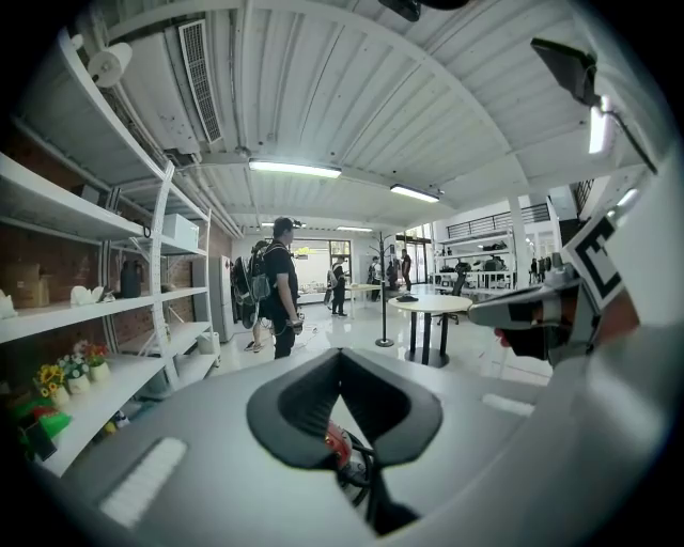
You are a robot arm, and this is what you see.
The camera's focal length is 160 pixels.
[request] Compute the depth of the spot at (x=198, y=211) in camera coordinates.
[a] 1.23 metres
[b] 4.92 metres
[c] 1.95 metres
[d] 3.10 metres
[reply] a
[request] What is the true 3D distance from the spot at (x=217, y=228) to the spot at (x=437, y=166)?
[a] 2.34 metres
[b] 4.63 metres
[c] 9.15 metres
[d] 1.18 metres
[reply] b
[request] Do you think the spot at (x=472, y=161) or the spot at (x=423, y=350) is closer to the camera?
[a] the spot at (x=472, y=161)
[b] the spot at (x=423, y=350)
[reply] b
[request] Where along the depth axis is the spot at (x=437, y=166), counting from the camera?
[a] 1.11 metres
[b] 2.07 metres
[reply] b
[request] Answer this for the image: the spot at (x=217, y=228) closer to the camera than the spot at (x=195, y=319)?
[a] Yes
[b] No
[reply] b
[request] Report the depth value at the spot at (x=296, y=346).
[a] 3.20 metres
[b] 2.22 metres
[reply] b
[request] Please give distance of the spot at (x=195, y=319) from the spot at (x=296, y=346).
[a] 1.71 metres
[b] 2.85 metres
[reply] a
